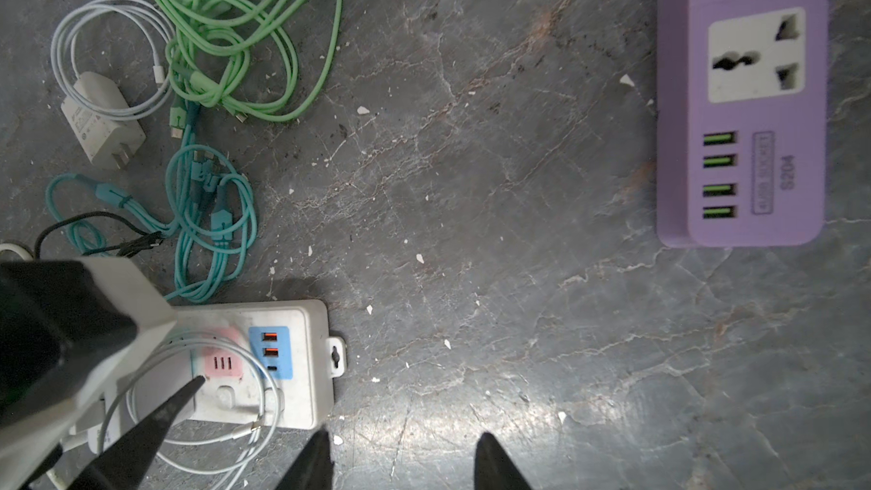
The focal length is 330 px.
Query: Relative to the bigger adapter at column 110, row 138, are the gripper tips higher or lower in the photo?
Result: lower
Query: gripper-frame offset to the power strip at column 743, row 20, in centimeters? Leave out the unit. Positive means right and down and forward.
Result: (15.2, -11.0, 11.0)
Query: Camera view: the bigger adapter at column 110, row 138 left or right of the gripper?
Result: left
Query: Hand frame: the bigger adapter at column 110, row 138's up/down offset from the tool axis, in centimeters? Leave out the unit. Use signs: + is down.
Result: -5.0
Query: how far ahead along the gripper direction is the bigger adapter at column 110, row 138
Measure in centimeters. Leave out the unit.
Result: 22.4
